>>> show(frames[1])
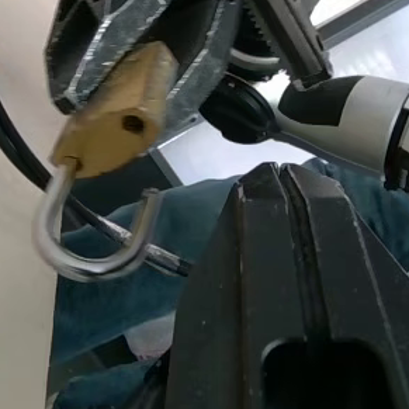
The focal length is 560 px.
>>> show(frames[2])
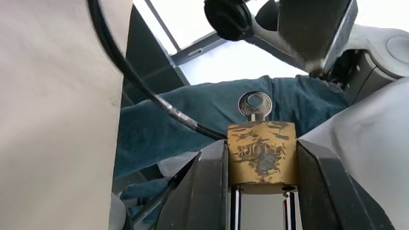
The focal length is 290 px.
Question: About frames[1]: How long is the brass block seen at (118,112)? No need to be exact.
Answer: about 3 centimetres

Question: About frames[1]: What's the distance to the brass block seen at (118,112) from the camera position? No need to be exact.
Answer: about 10 centimetres

